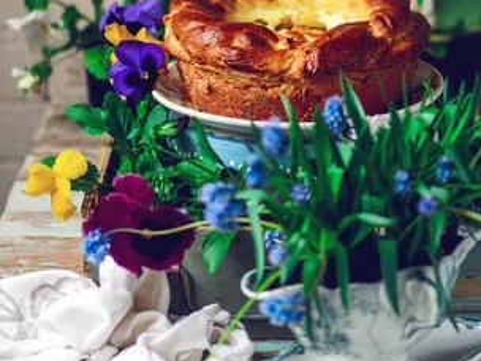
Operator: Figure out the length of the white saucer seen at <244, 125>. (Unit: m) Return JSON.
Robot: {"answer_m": 0.2}
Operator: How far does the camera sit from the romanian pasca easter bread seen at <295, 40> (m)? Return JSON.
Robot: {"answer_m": 1.3}
